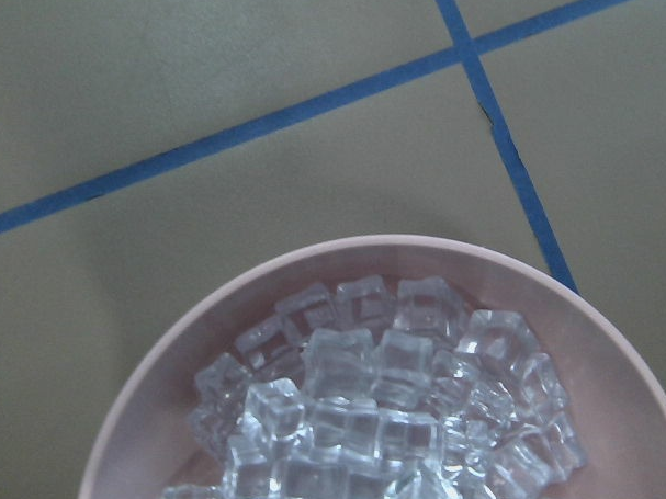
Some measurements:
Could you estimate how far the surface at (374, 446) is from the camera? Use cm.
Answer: 19.9 centimeters
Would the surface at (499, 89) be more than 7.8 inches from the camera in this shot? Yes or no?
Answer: Yes
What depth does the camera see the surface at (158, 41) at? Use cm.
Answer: 27.0 centimeters
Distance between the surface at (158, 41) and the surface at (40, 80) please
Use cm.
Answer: 6.5 centimeters
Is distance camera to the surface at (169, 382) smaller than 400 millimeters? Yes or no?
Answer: Yes
